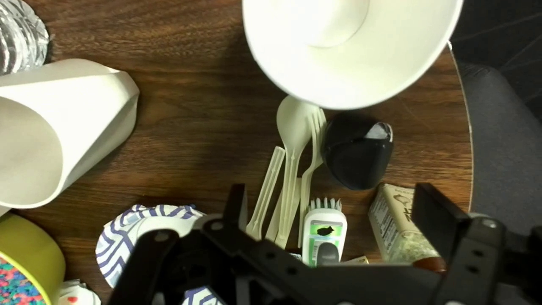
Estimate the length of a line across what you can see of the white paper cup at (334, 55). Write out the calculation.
Actual size: about 8.2 cm
Edges: (253, 55), (438, 55)
Size in pixels = 438 - 253 = 185 px
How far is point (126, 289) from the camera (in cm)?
8.4
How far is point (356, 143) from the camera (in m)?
0.224
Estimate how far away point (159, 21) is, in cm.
24.1
